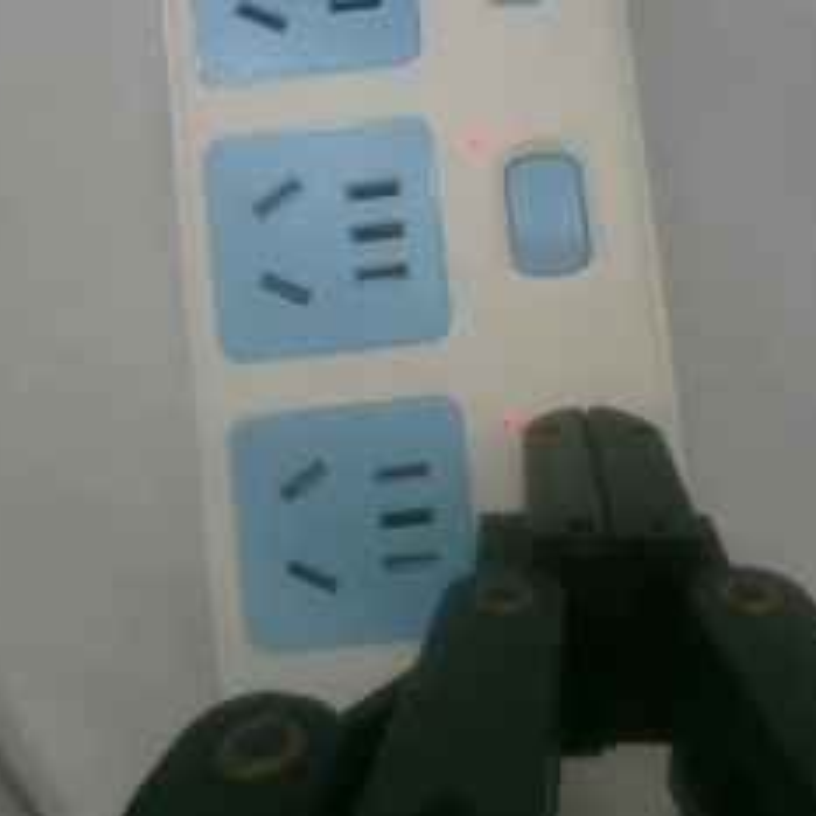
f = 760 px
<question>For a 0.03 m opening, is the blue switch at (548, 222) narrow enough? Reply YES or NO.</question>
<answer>YES</answer>
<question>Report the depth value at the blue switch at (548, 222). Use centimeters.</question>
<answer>around 11.1 cm</answer>
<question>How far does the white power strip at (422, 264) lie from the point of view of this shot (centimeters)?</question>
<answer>around 11.0 cm</answer>
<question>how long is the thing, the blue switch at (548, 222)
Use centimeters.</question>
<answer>around 1.8 cm</answer>
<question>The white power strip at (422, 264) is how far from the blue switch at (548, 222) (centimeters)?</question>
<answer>around 1.9 cm</answer>
